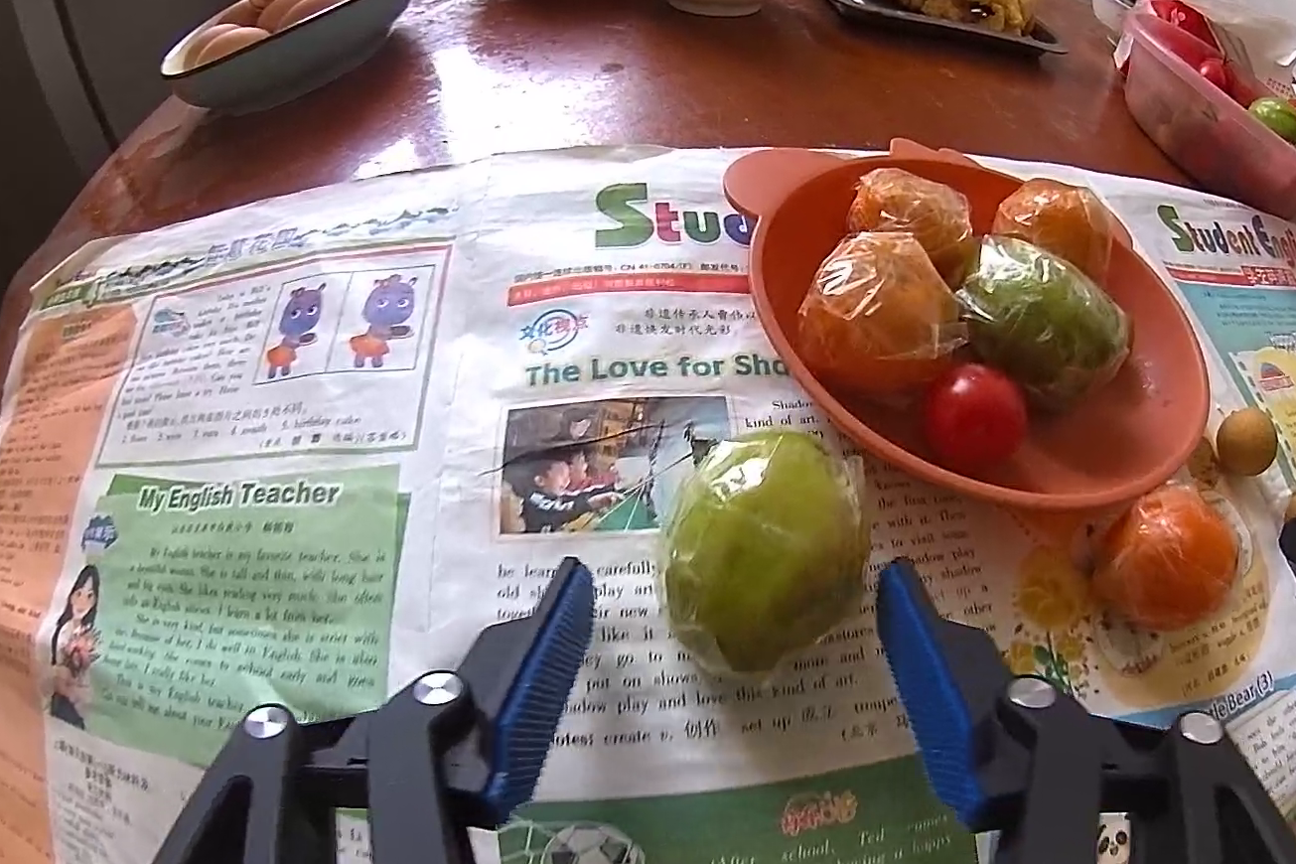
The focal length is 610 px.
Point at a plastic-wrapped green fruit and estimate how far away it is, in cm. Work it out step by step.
Location: (768, 533)
Opposite edges: (765, 432), (765, 671)
Apparent span = 671 - 432 = 239 px
Actual span ≈ 4.5 cm
Distance from the camera = focal length * actual span / apparent span = 610 * 4.5 / 239 = 11.5 cm
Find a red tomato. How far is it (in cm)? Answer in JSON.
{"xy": [977, 416], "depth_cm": 14.0}
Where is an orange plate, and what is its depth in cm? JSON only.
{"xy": [1126, 439], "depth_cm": 16.6}
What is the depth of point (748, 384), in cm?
16.7
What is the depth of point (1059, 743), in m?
0.06
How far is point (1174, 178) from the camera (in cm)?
29.4
